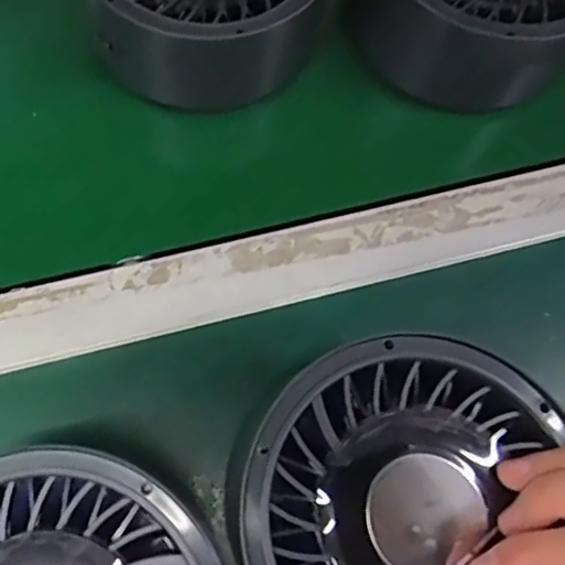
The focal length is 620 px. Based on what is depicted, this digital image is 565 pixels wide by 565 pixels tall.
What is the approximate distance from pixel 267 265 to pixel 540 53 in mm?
177

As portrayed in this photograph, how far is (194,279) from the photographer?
0.327 meters

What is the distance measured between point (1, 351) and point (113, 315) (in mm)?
60

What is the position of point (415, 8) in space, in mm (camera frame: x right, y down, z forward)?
(66, -139, 323)

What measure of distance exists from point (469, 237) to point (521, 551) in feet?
0.578

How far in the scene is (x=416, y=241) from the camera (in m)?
0.350

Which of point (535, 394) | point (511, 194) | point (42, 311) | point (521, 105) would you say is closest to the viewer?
point (535, 394)

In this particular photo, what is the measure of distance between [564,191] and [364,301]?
0.438 ft

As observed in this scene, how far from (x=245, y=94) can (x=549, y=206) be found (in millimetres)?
191

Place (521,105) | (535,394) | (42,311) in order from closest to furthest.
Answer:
(535,394) → (42,311) → (521,105)

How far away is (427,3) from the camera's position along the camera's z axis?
12.32 inches

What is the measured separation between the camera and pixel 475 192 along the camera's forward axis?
35.9 centimetres

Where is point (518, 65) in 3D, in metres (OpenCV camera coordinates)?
(0.125, -0.117, 0.351)

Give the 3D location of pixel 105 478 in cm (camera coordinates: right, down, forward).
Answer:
(-6.7, 7.4, 22.8)

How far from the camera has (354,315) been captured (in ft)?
1.091

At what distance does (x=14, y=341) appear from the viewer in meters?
0.304

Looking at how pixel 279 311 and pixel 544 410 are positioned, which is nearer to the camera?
pixel 544 410

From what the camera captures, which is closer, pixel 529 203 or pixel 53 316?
pixel 53 316

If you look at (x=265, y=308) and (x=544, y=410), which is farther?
(x=265, y=308)

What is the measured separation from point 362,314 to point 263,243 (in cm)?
6.4

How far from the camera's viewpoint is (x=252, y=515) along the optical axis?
0.768ft

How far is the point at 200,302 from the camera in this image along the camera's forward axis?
1.064 feet

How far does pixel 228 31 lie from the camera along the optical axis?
298 mm
